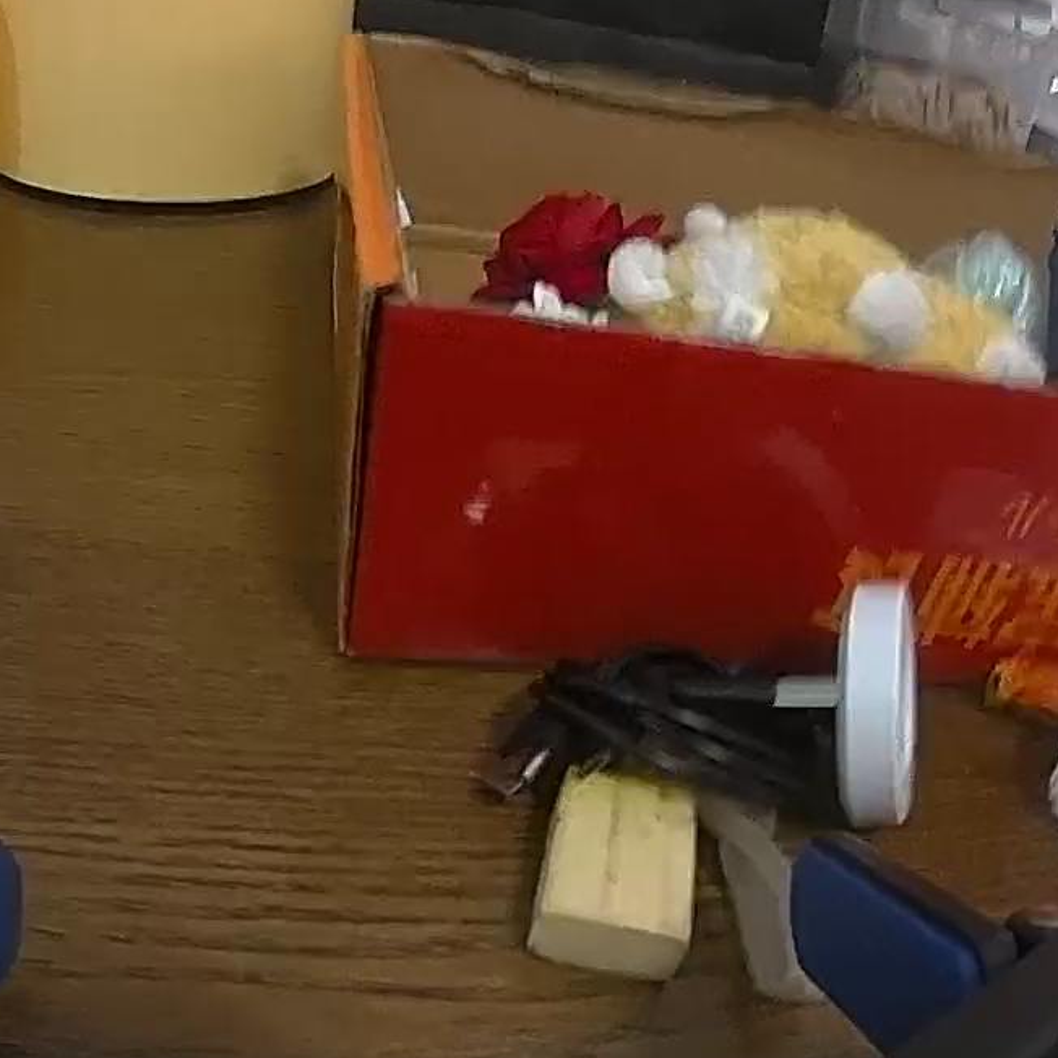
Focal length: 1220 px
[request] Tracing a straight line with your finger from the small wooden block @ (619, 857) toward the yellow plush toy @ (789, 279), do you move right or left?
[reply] Right
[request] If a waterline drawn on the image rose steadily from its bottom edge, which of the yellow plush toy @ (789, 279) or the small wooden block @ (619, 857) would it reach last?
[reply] The yellow plush toy
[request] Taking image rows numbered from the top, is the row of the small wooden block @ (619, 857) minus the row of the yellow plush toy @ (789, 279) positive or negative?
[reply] Positive
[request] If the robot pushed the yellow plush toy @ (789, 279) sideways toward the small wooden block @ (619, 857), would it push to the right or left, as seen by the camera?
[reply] Left
